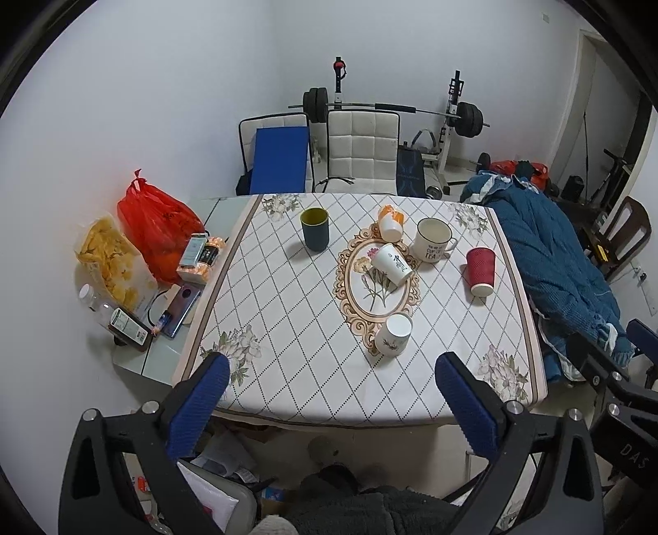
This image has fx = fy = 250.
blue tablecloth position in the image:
Not in this picture
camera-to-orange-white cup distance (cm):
64.9
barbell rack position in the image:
(451,119)
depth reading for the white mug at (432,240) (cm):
58.2
